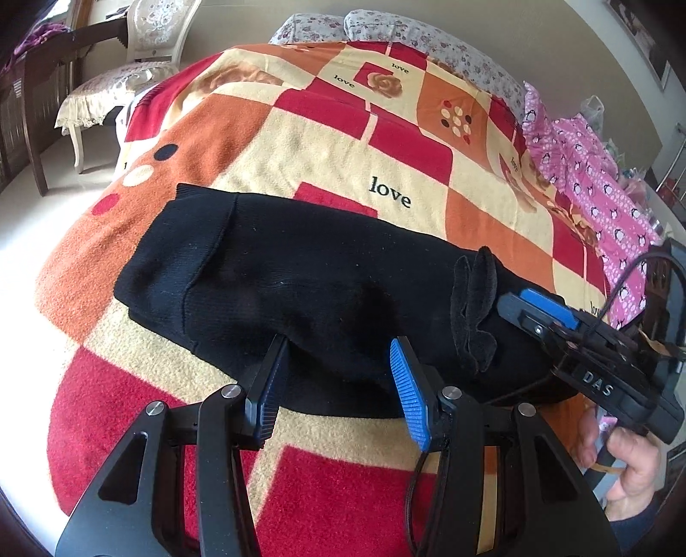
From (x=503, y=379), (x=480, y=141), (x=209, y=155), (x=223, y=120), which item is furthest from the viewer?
(x=480, y=141)

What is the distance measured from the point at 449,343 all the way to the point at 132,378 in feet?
0.684

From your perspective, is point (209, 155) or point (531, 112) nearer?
point (209, 155)

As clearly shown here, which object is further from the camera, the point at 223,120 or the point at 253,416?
the point at 223,120

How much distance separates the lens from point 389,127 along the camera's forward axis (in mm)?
319

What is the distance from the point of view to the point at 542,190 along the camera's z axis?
31.92 inches

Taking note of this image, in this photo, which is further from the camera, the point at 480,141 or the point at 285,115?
the point at 480,141

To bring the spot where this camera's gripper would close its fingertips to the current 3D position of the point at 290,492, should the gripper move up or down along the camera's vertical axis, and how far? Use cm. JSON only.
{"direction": "down", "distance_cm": 7.6}

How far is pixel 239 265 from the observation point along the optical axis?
0.464 feet

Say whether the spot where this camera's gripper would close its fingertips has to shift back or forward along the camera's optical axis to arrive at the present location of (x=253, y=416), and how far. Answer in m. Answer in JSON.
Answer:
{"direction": "back", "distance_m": 0.061}

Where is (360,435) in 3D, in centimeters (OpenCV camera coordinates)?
(1.2, 9.1, 13.5)

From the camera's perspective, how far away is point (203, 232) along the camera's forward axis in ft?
0.467

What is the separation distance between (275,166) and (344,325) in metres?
0.207

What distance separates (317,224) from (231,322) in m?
0.094

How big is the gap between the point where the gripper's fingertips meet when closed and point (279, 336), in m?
0.033

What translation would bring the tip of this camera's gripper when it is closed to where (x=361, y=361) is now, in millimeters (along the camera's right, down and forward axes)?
(12, 9, 5)

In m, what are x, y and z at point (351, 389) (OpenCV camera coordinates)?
(0.006, 0.059, 0.134)

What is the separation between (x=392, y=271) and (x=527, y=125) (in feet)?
3.548

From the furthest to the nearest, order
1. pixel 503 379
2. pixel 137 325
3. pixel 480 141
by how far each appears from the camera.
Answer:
pixel 480 141 → pixel 503 379 → pixel 137 325

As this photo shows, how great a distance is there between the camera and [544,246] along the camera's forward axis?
0.355m

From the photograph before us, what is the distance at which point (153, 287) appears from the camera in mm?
113

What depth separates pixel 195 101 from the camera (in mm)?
345

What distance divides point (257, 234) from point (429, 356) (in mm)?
138

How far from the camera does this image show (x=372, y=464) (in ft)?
0.410

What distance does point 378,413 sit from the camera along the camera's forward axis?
0.140 metres

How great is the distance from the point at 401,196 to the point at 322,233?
163mm

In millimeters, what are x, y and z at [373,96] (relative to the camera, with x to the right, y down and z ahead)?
(81, -443, 522)
